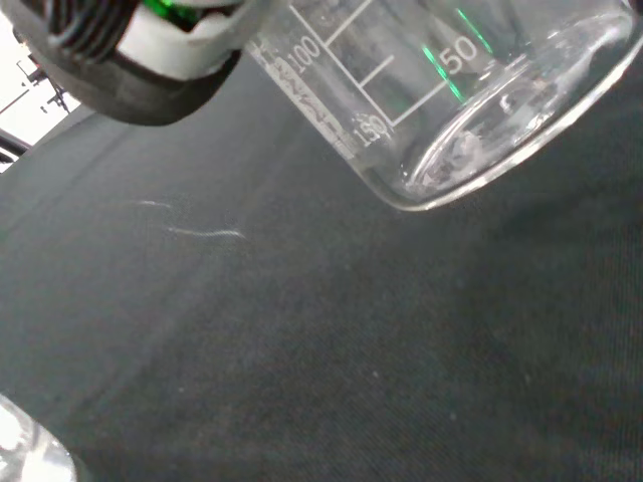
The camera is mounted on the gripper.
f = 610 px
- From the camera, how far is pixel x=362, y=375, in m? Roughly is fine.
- 0.14 meters
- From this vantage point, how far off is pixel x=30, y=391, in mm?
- 217 millimeters
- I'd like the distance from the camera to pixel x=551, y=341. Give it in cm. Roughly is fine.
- 12 centimeters
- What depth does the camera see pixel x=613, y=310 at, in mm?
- 116 millimeters
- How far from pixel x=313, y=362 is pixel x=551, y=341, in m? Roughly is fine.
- 0.06 meters
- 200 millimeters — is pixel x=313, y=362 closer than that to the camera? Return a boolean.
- True
